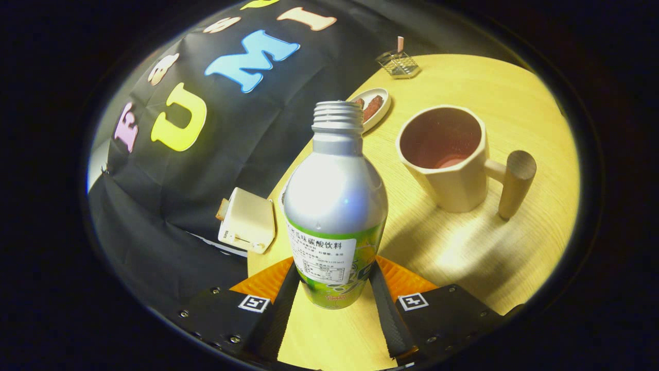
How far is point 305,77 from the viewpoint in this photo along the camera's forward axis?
0.516m

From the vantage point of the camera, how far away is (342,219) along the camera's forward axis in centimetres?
7.6

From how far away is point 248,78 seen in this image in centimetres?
44.4

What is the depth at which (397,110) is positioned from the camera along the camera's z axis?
1.047 ft

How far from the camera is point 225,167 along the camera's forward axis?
589mm

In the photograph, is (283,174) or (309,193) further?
(283,174)

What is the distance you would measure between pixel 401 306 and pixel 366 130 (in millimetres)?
368

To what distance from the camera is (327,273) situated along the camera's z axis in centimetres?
9.5

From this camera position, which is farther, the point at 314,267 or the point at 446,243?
the point at 446,243

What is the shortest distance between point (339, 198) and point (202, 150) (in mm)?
725

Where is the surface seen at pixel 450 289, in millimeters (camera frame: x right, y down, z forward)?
(70, 68, 66)

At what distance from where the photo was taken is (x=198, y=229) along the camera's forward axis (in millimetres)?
649

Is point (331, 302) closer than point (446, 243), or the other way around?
point (331, 302)

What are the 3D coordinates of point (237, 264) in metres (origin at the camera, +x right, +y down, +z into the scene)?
(-0.518, 0.438, 0.712)

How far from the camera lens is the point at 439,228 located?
179 millimetres

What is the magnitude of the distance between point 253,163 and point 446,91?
2.291 ft

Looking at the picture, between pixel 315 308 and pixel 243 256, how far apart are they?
737mm

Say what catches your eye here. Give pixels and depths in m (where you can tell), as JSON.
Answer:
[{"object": "small white toaster-like box", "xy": [247, 221], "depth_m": 0.381}, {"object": "silver bottle", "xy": [334, 206], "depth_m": 0.076}, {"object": "round wooden table", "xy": [463, 257], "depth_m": 0.140}, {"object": "small plate", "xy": [371, 107], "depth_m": 0.370}, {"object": "wooden peg handle", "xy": [516, 181]}, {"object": "cream cup", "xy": [445, 157]}]
